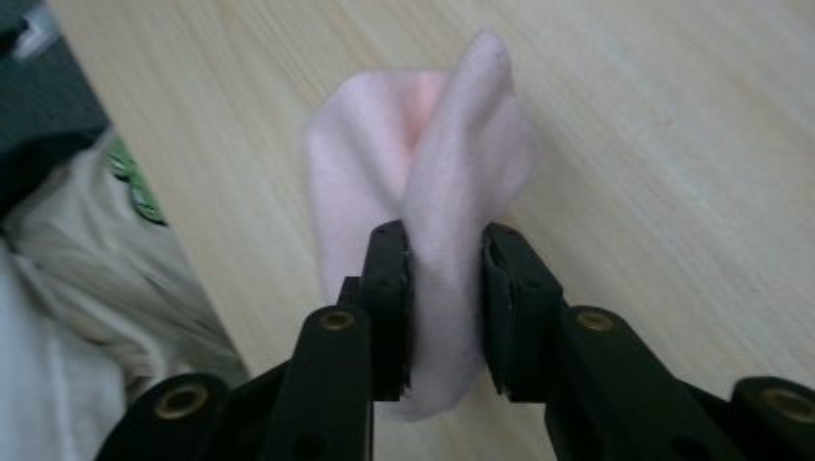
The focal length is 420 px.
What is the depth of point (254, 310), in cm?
15.4
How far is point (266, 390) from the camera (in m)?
0.065
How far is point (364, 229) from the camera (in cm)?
11.2
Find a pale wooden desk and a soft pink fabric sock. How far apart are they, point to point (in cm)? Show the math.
Pale wooden desk: pixel (671, 145), depth ≈ 12.8 cm
Soft pink fabric sock: pixel (423, 193), depth ≈ 8.9 cm
Offset across the image ≈ 8.0 cm
Depth offset = 12.8 - 8.9 = 3.9 cm
Total distance = sqrt(offset across the image^2 + depth offset^2) = sqrt(8.0^2 + 3.9^2) = 8.9 cm
